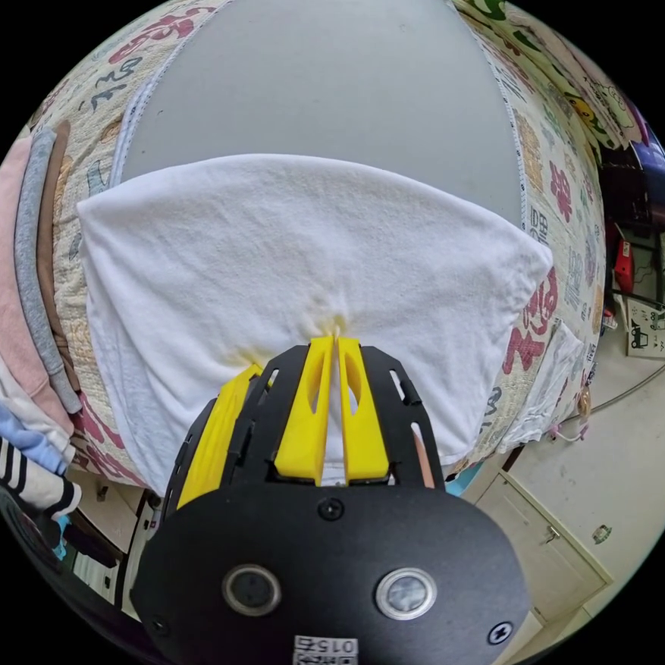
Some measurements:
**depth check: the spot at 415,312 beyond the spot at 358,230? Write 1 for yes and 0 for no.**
1

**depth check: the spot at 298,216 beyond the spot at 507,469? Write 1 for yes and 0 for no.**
0

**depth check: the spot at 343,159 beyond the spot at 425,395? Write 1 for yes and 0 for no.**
0

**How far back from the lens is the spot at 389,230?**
Looks like 171 mm.

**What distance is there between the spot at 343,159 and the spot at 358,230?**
Somewhere around 71 mm.

